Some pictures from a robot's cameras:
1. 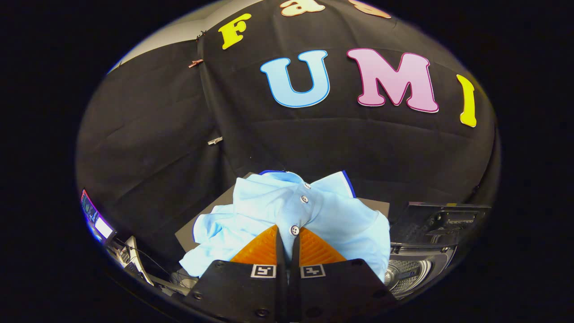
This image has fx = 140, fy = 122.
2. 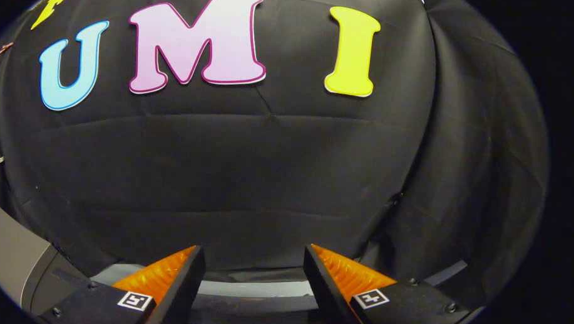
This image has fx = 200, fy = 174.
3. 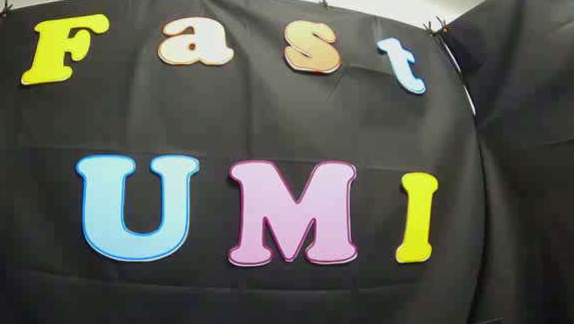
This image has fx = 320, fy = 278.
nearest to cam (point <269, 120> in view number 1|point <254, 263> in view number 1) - point <254, 263> in view number 1
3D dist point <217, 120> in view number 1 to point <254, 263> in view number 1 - 1137 millimeters
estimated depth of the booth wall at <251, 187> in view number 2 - 588 millimeters
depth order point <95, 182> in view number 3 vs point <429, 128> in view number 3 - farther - point <429, 128> in view number 3
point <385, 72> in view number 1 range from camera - 378 millimeters
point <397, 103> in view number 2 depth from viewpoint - 544 millimeters
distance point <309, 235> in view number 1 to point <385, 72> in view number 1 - 696 millimeters
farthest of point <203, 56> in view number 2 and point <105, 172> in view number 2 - point <105, 172> in view number 2
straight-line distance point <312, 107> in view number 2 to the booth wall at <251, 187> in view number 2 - 313 millimeters
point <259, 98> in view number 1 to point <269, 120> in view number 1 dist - 165 millimeters
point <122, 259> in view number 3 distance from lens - 746 millimeters
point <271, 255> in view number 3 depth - 862 millimeters
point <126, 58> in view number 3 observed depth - 925 millimeters
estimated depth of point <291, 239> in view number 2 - 695 millimeters
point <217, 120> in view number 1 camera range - 959 millimeters
